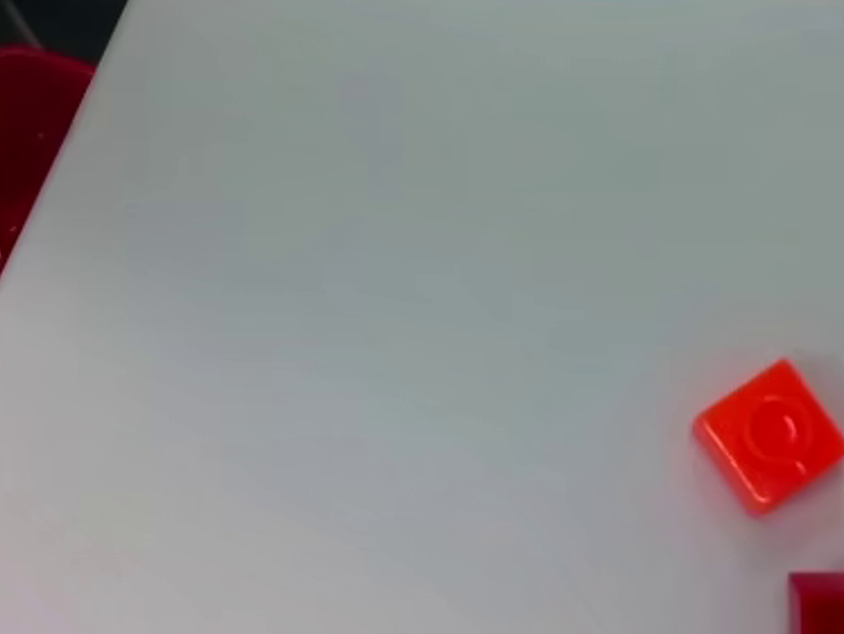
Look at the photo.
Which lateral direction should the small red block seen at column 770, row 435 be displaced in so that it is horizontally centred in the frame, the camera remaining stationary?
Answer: left
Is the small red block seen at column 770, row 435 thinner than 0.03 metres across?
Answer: yes
